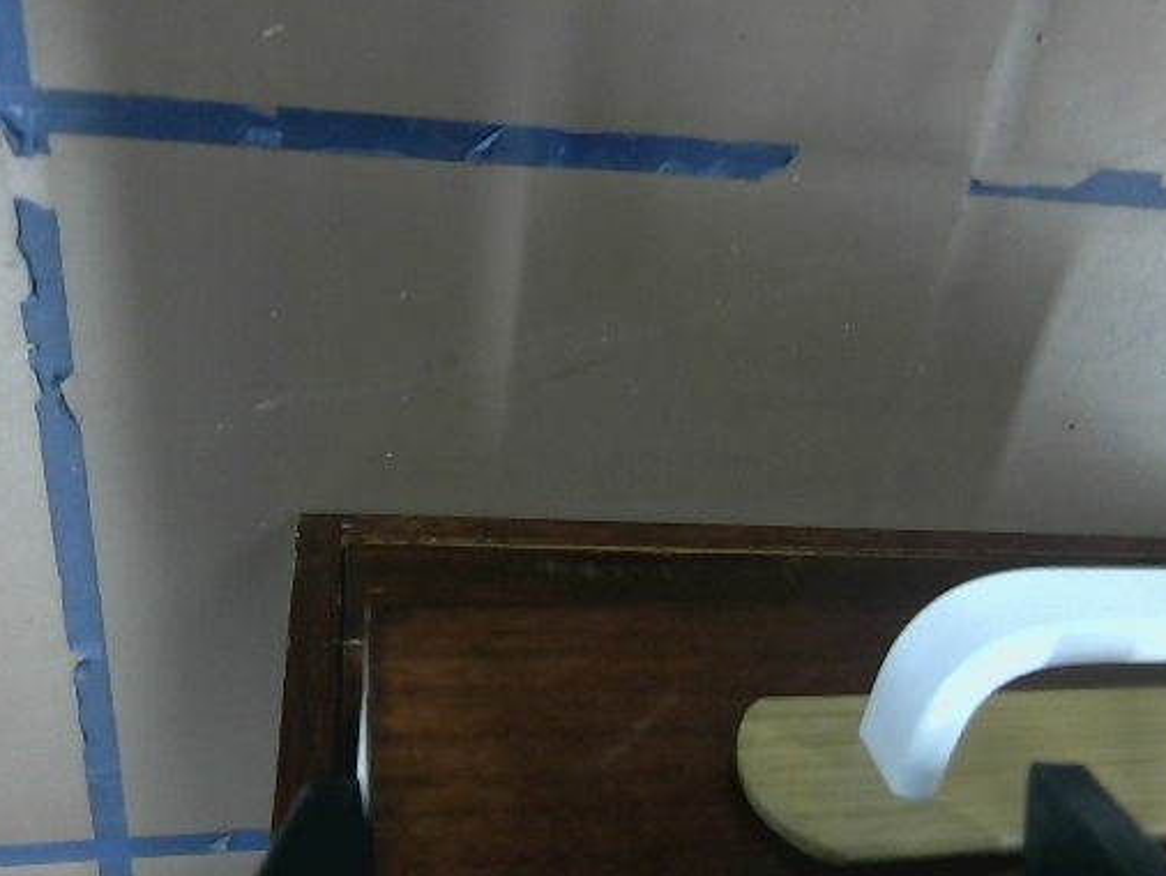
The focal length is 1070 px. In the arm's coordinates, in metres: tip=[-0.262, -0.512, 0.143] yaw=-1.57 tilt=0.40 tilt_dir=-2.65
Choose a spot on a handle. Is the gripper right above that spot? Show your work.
Handle: pixel (998, 628)
Going straight down, the gripper lands at: (543, 384)
Gap right in the picture ≈ 0.063 m
Gap up in the picture ≈ 0.003 m
Picture right, in the arm's axes = (cos(yaw), sin(yaw)) = (cos(-1.57), sin(-1.57)) = (0.001, -1.000)
Picture up, in the arm's axes = (-sin(yaw), cos(yaw)) = (1.000, 0.001)
Move = gap right × picture right + gap up × picture up = 0.063 × (0.001, -1.000) + 0.003 × (1.000, 0.001) = (0.003, -0.063) m
New position = tip + move = (-0.262, -0.512) + (0.003, -0.063) = (-0.259, -0.575) m
Distance to move = √(0.003² + (-0.063)²) = 0.063 m
Lined up (within 0.02 m)? 0.063 ≥ 0.02, so no
